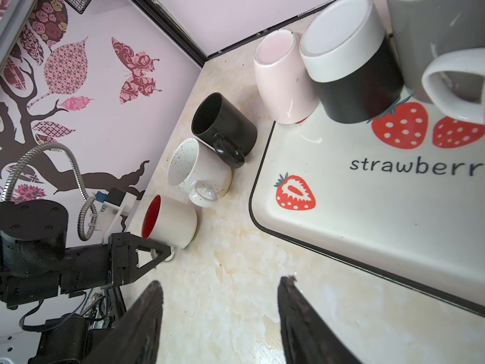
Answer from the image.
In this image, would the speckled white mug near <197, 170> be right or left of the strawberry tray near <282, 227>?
left

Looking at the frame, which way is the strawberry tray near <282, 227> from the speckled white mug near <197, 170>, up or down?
down

